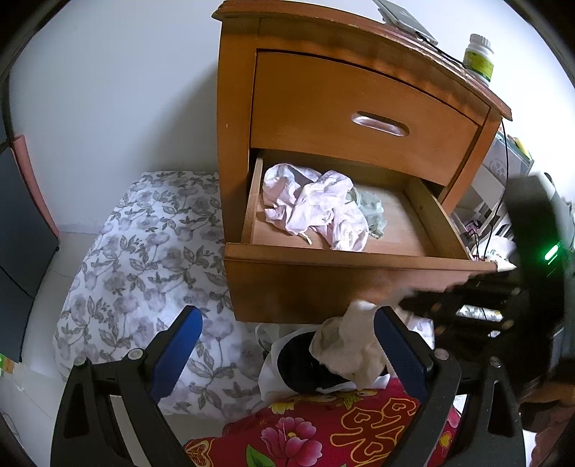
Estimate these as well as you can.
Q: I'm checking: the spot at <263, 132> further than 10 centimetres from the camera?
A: yes
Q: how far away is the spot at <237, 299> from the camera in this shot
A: about 23.8 centimetres
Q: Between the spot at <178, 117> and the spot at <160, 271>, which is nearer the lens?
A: the spot at <160, 271>
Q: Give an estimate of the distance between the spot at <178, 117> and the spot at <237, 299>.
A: about 65.8 centimetres
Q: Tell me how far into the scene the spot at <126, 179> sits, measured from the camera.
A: about 72.4 centimetres
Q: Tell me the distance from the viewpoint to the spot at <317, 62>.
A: about 20.3 centimetres
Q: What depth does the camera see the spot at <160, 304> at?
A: about 40.1 centimetres
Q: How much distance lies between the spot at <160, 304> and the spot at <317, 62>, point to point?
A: about 50.5 centimetres
